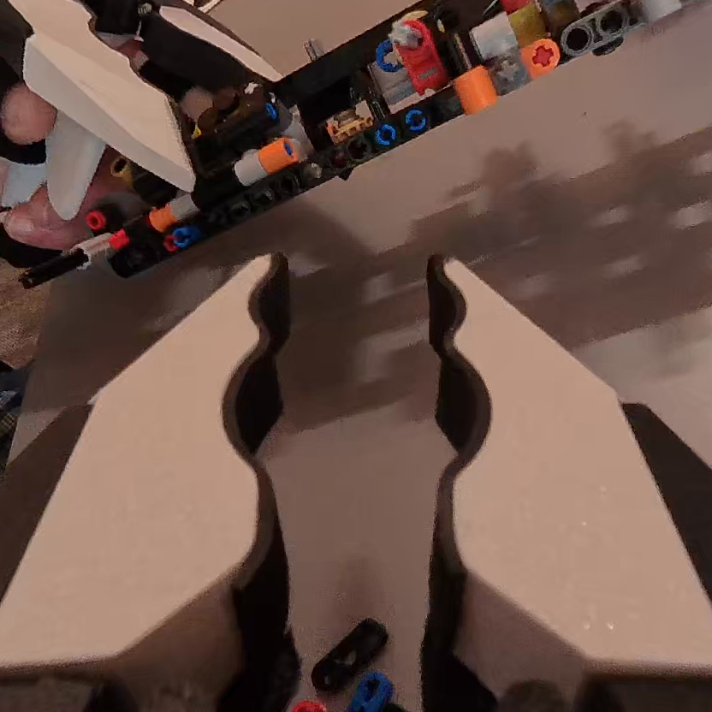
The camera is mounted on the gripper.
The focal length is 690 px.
| the surface at x=123, y=676 depth (from camera) (cm) | 6.4 |
| range the surface at x=313, y=630 to the surface at x=134, y=81 (cm) | 16.1 |
| the surface at x=313, y=630 z-depth (cm) | 19.6 |
| measured depth of the surface at x=152, y=261 (cm) | 20.6 |
| measured depth of the surface at x=385, y=591 (cm) | 19.2 |
| range to the surface at x=317, y=570 (cm) | 20.4 |
